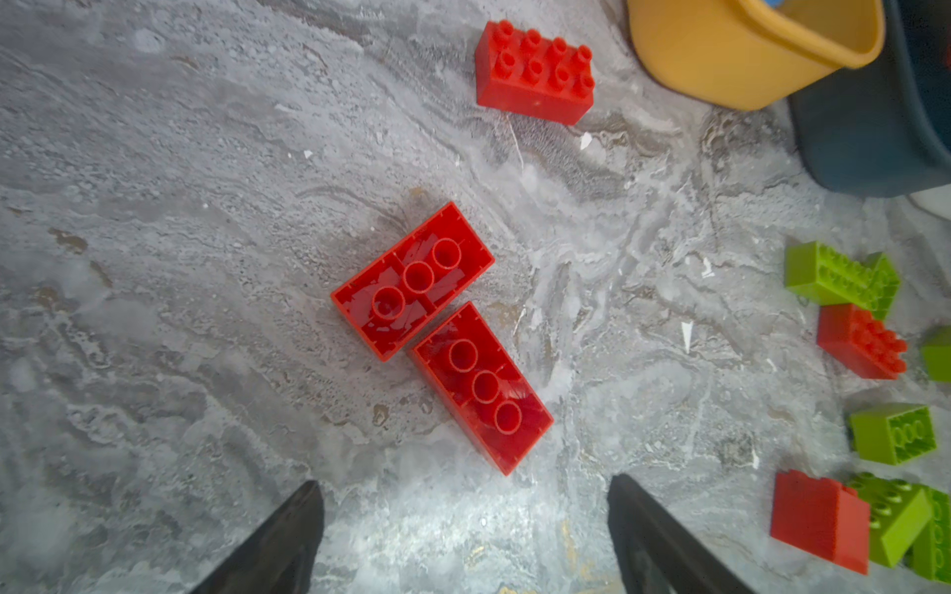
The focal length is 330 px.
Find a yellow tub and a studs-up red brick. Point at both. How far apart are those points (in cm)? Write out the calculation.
Yellow tub: pixel (734, 52), depth ≈ 19.6 cm
Studs-up red brick: pixel (533, 73), depth ≈ 17.0 cm
Gap across the image ≈ 12.7 cm
Depth gap = 19.6 - 17.0 = 2.6 cm
Total distance = sqrt(gap across the image^2 + depth gap^2) = sqrt(12.7^2 + 2.6^2) = 13.0 cm
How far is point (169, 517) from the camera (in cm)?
12.0
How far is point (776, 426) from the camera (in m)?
0.23
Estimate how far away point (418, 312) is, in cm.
13.8
